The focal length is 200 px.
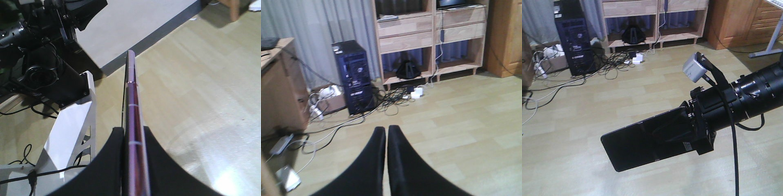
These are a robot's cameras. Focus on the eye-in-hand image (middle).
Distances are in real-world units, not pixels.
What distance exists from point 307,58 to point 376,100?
95.6cm

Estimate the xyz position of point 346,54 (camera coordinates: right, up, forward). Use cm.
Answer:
(-33.2, 28.5, 166.6)

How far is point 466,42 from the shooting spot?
261.7 cm

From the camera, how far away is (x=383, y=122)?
5.810 feet

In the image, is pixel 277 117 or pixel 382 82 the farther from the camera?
pixel 382 82

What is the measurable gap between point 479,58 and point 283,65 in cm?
206.6

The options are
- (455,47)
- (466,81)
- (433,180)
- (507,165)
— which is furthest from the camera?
(455,47)

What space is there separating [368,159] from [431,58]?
2232 mm

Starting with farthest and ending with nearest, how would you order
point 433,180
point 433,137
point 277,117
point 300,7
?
1. point 300,7
2. point 277,117
3. point 433,137
4. point 433,180

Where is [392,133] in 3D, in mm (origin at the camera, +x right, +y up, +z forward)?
(3, -23, 104)

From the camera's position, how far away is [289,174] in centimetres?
129.7

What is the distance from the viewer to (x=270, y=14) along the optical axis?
210.9 cm

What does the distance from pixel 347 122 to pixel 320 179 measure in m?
0.609

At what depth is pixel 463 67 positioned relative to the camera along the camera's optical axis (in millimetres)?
2400

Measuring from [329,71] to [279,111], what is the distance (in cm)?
87.4

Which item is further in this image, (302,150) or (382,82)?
(382,82)

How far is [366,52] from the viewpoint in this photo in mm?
1703

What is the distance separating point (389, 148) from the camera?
0.317 ft

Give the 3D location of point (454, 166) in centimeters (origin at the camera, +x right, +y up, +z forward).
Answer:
(41.7, -47.3, 125.4)

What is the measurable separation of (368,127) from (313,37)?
1.234m

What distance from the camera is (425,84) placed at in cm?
234.6

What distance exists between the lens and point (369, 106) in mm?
1936

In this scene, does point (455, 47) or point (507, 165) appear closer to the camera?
point (507, 165)
